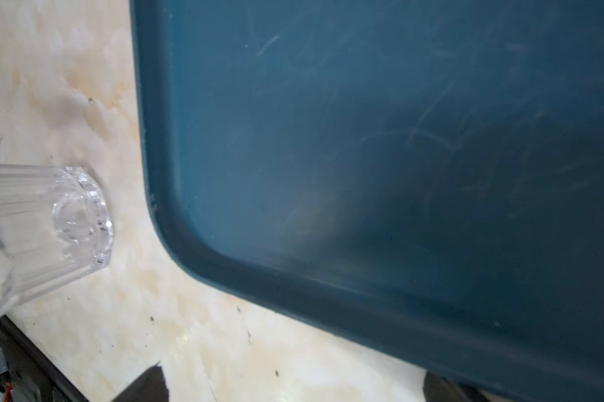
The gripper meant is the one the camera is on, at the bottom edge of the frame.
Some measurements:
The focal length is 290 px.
From the hand camera, give the dark teal tray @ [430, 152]'s vertical offset from the gripper centerline. Use a full sentence. On the wrist cam picture, the dark teal tray is away from where the fingers aim, vertically, by 2.6in up.
Right or left: which way to slide the gripper toward the frosted tumbler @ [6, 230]? Use a full sentence. The frosted tumbler lies to the gripper's left.
Along the line the hand is pointing, how far ahead of the fingertips does the frosted tumbler lie? Use a full sentence. Looking down the gripper's axis, the fingertips are behind the frosted tumbler by 2.3in.
Looking at the image, is the dark teal tray situated on the gripper's left or right? Use a full sentence. To center on the dark teal tray, the arm must translate right.
By how much should the gripper move forward to bring its tips level with the dark teal tray? Use a full sentence. Along the gripper's pointing direction, the dark teal tray lies ahead of the fingertips by 0.7in.
